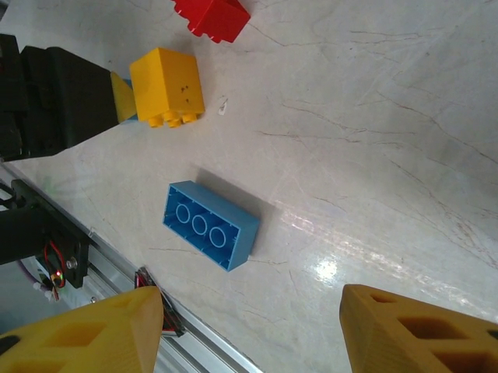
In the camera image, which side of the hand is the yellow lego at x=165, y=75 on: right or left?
Left
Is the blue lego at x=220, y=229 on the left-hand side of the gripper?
Yes
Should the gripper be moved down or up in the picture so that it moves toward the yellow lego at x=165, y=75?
Up
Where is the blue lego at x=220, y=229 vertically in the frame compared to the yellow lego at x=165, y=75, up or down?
Down
